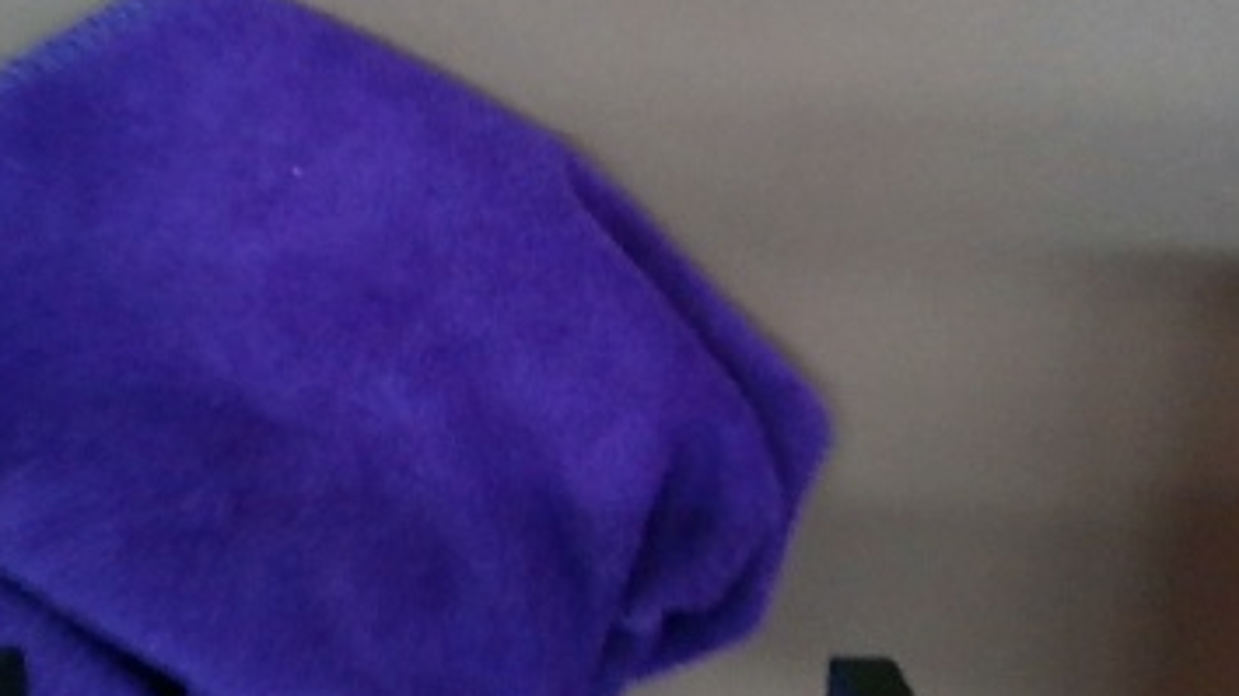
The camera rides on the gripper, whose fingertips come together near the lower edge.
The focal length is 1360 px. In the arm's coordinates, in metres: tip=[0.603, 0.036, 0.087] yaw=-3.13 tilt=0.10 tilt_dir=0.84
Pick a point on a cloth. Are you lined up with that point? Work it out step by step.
Cloth: at (330, 428)
Where the gripper would land: (491, 459)
Error right in the image ≈ -0.028 m
Error up in the image ≈ 0.004 m
Image right, in the arm's axes = (cos(yaw), sin(yaw)) = (cos(-3.13), sin(-3.13)) = (-1.000, -0.012)
Image up, in the arm's axes = (-sin(yaw), cos(yaw)) = (0.012, -1.000)
Move = error right * image right + error up * image up = -0.028 * (-1.000, -0.012) + 0.004 * (0.012, -1.000) = (0.028, -0.004) m
Goal = tip + move = (0.603, 0.036) + (0.028, -0.004) = (0.631, 0.032) m
Distance to move = sqrt(0.028^2 + (-0.004)^2) = 0.028 m
Lined up (within 0.02 m)? 0.028 >= 0.02, so no
